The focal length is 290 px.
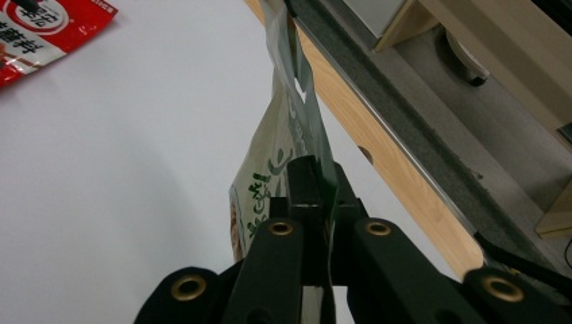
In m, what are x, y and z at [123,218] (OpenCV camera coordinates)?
(-0.187, 0.065, 0.336)

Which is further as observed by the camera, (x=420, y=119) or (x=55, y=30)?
(x=420, y=119)

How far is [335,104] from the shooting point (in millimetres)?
523

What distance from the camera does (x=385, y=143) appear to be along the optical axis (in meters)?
0.52

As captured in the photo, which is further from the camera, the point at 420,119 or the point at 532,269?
the point at 420,119

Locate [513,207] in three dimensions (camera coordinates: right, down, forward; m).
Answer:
(1.043, 0.209, 1.331)

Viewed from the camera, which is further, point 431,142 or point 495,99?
point 495,99

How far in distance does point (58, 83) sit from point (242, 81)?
24.6 centimetres

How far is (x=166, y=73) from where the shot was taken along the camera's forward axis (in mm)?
436

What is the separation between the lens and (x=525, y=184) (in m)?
1.41

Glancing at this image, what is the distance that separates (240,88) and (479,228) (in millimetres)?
1244

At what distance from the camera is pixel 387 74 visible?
4.903 ft

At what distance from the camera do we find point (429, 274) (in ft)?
0.18

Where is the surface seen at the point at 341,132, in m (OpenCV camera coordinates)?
(0.091, -0.046, 0.473)

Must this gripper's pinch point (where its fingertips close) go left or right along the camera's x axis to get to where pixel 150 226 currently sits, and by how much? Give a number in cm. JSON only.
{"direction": "left", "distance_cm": 16.6}

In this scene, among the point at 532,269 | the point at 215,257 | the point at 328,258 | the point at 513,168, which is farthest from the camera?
the point at 513,168

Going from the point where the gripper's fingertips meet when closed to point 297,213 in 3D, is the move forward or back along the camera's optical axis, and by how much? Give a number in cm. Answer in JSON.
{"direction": "back", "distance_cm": 3.1}

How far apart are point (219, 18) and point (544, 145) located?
1860mm

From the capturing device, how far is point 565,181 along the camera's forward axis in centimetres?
149.4

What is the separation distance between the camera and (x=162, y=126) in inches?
15.65

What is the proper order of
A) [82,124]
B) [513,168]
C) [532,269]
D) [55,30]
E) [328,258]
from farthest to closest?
1. [513,168]
2. [532,269]
3. [55,30]
4. [82,124]
5. [328,258]

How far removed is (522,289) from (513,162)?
5.823 feet

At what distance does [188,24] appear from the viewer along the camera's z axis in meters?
0.49

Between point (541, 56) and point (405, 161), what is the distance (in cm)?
95.7

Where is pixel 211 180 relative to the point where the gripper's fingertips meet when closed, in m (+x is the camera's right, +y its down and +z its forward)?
(-0.106, 0.018, 0.271)

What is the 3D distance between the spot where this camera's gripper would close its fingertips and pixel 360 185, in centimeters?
34.5

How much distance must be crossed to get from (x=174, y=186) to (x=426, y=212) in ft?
1.28
